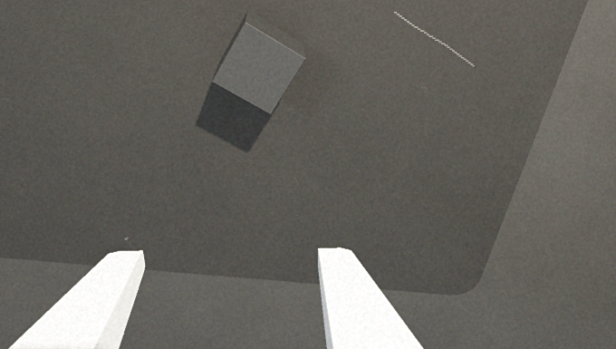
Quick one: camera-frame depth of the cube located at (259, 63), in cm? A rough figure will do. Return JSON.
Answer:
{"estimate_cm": 20}
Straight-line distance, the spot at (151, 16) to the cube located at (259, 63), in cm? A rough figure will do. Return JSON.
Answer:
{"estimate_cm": 6}
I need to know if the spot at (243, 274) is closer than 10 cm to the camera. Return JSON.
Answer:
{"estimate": false}
